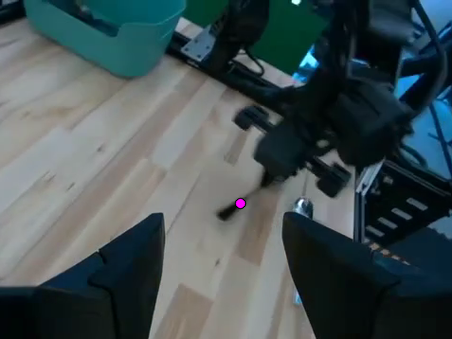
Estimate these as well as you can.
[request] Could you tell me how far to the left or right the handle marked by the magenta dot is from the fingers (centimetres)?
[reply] right: 5.6 cm
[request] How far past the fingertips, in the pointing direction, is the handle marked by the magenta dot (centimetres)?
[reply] 33.4 cm
